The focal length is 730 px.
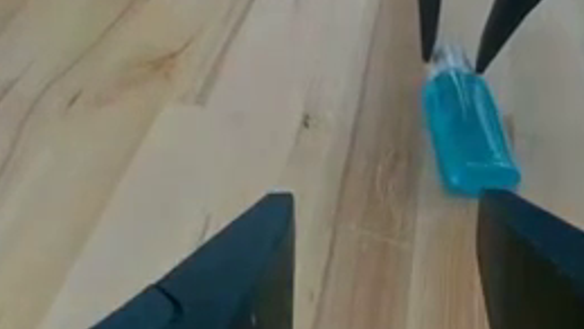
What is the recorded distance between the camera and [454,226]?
313 mm

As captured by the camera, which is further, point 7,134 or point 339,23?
point 339,23

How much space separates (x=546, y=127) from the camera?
36.2 centimetres

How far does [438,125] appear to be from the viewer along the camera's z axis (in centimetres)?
34.2

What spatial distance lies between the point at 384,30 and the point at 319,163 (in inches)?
4.84

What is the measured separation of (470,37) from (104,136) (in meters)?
0.216

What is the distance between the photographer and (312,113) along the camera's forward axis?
367 mm

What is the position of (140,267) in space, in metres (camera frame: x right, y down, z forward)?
(-0.059, 0.040, 0.296)

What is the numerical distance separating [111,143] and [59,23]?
0.116 metres

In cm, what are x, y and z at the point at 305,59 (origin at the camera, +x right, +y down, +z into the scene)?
(0.8, -5.9, 40.2)

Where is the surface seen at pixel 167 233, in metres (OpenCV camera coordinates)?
(-0.051, 0.028, 0.309)

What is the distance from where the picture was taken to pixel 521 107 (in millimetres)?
374

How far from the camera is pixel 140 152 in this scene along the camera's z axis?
13.59 inches

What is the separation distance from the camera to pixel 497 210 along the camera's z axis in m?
0.099

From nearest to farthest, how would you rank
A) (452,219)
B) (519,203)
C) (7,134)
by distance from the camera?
1. (519,203)
2. (452,219)
3. (7,134)

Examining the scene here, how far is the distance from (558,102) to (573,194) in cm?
7.0

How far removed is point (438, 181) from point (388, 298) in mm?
71

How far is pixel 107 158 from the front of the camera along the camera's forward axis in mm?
341

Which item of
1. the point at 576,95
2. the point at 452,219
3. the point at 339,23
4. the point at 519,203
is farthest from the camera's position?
the point at 339,23

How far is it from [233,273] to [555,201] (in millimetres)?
276

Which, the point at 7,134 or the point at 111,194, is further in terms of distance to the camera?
the point at 7,134

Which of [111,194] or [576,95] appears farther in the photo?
[576,95]

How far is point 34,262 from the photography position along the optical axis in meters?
0.297
